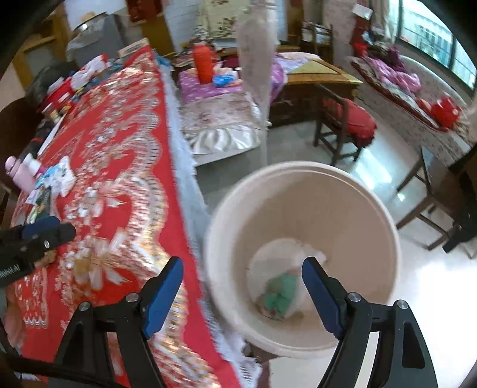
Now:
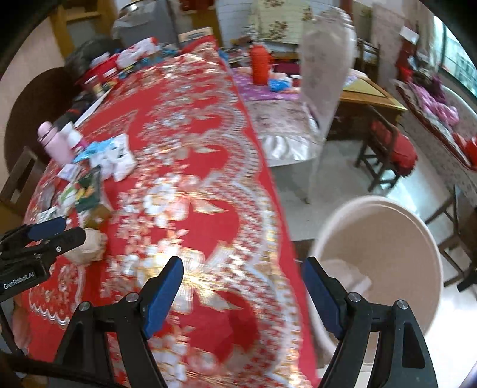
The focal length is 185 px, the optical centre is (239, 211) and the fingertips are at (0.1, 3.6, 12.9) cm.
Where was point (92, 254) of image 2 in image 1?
[47, 256]
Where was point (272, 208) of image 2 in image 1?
[160, 193]
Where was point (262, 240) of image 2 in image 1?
[146, 221]
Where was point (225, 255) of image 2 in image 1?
[121, 238]
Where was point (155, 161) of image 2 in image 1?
[88, 173]
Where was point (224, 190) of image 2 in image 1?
[126, 186]
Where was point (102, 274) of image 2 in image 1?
[55, 272]
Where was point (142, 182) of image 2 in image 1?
[79, 193]
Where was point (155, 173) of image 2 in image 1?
[87, 184]
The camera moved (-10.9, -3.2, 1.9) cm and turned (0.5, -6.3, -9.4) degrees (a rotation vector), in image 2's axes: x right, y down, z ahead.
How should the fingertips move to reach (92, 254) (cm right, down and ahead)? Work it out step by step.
Same point in image 1: (47, 256)
Lens distortion: too large to triangulate
Depth by eye: about 17.4 cm
Right of the camera: about -18.6 cm
Down from the camera: about 5.4 cm
From the fingertips = (right, down, depth) - fingertips = (-18.6, 5.4, 17.4) - (0.1, 3.6, 12.9) = (-18.7, 1.8, 4.5) cm
Between the fingers? no
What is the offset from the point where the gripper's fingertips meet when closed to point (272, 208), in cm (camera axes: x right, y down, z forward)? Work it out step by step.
Same point in image 1: (160, 193)
Lens distortion: too large to triangulate
Depth by eye: about 20.9 cm
Right of the camera = (x - centre x) * depth / focal length = (272 - 239) * 20.9 / 185 = 3.7 cm
Down from the camera = (y - centre y) * depth / focal length = (208 - 211) * 20.9 / 185 = -0.3 cm
From the fingertips = (right, down, depth) - fingertips = (3.7, -0.3, 20.9) - (0.1, 3.6, 12.9) = (3.6, -3.9, 8.0) cm
Between the fingers? no
